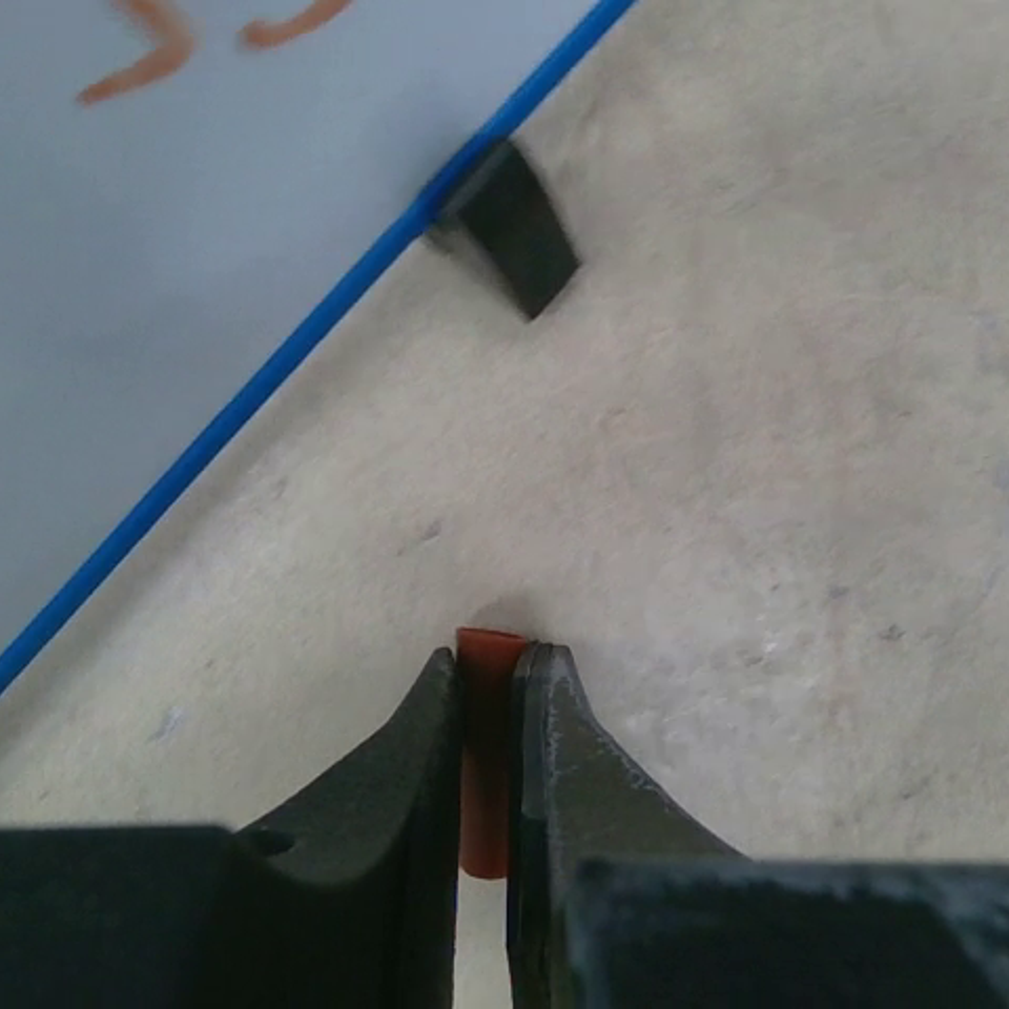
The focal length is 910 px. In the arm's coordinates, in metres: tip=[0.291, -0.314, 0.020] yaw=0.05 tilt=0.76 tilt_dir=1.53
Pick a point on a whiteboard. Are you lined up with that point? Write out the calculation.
Whiteboard: pixel (19, 209)
Where the gripper would land if lowered vertically: (506, 650)
Offset right in the picture ≈ -0.044 m
Offset up in the picture ≈ 0.055 m
Picture right, in the arm's axes = (cos(yaw), sin(yaw)) = (cos(0.05), sin(0.05)) = (0.999, 0.050)
Picture up, in the arm's axes = (-sin(yaw), cos(yaw)) = (-0.050, 0.999)
Move = offset right · picture right + offset up · picture up = -0.044 · (0.999, 0.050) + 0.055 · (-0.050, 0.999) = (-0.047, 0.053) m
Target = tip + move = (0.291, -0.314) + (-0.047, 0.053) = (0.244, -0.261) m
Length of the move = √((-0.047)² + 0.053²) = 0.071 m
Lined up (within 0.02 m)? 0.071 ≥ 0.02, so no
